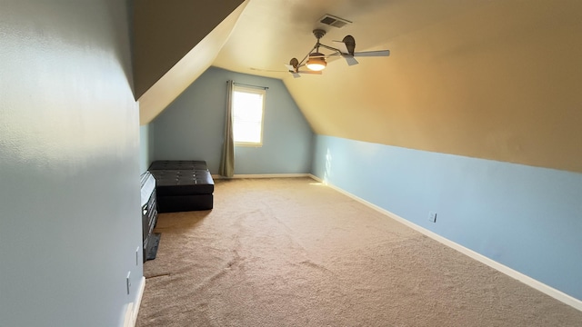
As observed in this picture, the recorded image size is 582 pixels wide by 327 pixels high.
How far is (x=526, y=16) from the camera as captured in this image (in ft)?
5.53

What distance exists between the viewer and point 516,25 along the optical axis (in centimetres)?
178

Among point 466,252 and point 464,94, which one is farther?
point 466,252

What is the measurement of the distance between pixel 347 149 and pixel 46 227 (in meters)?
4.87

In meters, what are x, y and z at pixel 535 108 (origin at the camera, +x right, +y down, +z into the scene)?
(2.00, -0.45, 2.12)

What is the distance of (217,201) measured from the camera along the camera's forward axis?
4215 mm

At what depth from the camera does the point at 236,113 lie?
5.75m

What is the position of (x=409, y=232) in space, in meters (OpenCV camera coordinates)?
(1.60, 0.94, 3.48)

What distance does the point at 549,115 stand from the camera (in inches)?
81.5

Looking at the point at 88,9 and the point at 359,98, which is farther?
the point at 359,98

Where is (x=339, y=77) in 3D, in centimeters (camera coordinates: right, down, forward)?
(73, -130, 389)

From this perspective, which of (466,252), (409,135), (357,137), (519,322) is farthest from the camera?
(357,137)

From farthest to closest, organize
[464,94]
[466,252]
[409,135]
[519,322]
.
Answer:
1. [409,135]
2. [466,252]
3. [464,94]
4. [519,322]

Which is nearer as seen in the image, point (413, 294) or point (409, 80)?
point (413, 294)

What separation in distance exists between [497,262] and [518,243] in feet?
0.98

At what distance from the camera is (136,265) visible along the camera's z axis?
1797 millimetres

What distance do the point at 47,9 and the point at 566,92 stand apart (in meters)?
2.86

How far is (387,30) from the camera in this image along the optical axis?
8.04 feet

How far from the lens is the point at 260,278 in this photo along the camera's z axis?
7.29 ft

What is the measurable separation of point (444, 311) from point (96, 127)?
8.23 feet

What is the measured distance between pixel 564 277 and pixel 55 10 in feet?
12.0

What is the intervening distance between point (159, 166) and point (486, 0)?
467cm

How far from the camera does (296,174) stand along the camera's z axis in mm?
6504
